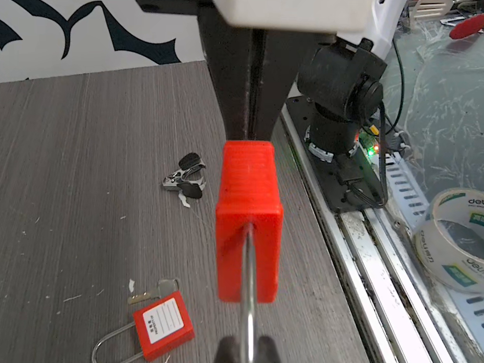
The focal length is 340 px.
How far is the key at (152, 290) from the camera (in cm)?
32.1
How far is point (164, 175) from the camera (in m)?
0.44
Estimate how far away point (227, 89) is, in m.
0.14
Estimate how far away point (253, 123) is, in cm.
14.9
